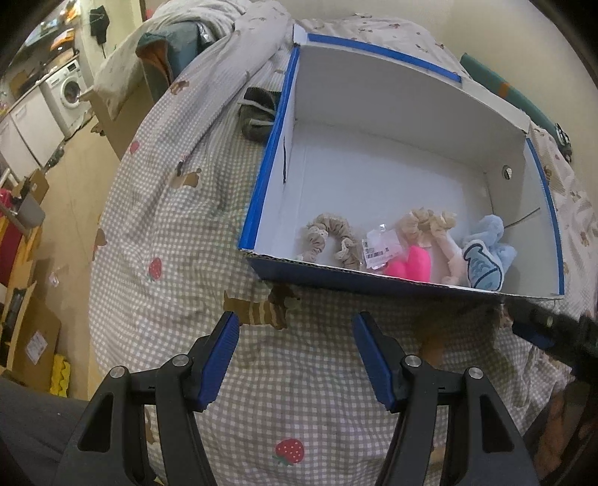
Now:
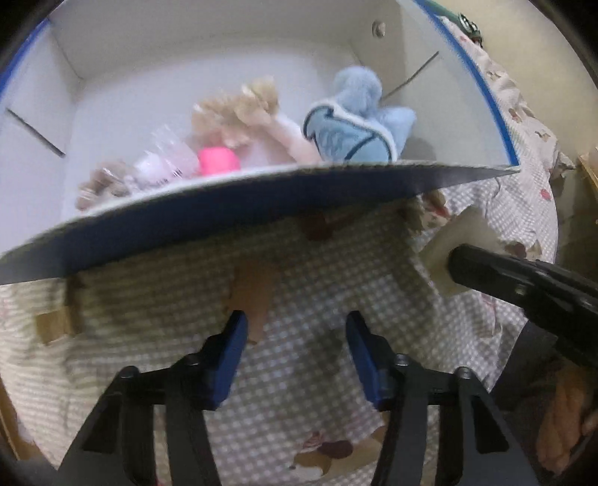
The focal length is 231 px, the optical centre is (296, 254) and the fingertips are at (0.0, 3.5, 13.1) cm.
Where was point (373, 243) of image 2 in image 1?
[473, 327]
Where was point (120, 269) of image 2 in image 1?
[332, 297]
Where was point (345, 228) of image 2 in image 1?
[464, 314]
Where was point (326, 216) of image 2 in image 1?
[455, 304]
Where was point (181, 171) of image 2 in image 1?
[388, 249]
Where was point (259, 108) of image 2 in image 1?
[443, 229]
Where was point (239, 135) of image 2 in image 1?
[426, 240]
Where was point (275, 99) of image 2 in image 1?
[452, 226]
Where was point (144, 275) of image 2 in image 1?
[351, 308]
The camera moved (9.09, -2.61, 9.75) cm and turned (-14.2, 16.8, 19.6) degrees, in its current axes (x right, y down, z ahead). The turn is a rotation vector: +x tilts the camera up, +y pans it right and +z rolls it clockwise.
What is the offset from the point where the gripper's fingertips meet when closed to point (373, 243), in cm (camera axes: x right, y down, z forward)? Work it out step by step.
In image 1: (473, 327)
Lens distortion: too large to triangulate
Depth: about 16.5 cm
Right of the camera: about 5.8 cm
Down from the camera: about -0.8 cm
From the fingertips = (right, down, depth) - fingertips = (5.8, -0.8, 16.5) - (0.0, 3.5, 13.1) = (5.8, -4.3, 3.4) cm
Would closing now pinch that exact spot? no
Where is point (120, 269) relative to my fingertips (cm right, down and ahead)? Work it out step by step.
In image 1: (332, 297)
Lens distortion: too large to triangulate
Depth: about 12.0 cm
Right of the camera: about -11.7 cm
Down from the camera: about 1.0 cm
From the fingertips = (right, down, depth) - fingertips = (-11.7, 1.0, 12.0) - (0.0, 3.5, 13.1) = (-11.7, -2.5, -1.1) cm
Would closing now pinch that exact spot? no
